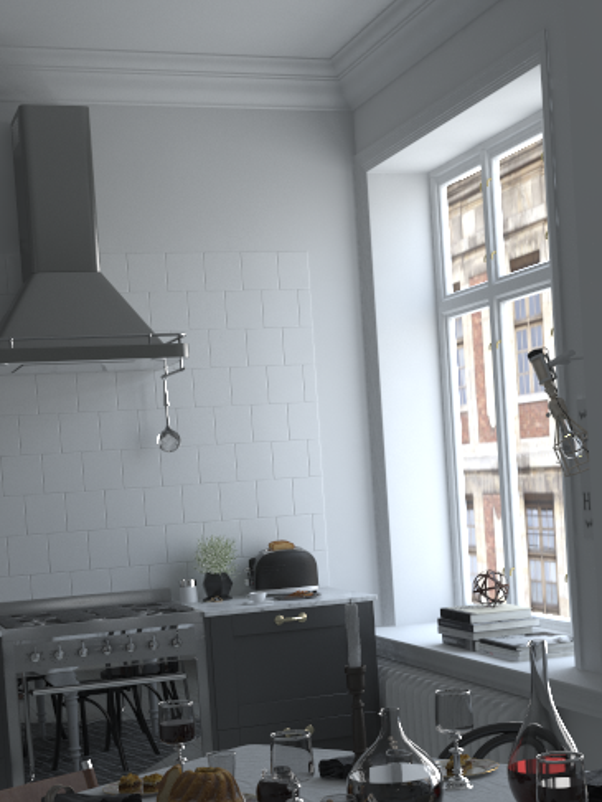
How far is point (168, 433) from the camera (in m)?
6.20
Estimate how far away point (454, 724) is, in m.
3.18
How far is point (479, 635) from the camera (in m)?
5.73
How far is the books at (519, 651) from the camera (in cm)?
539.9
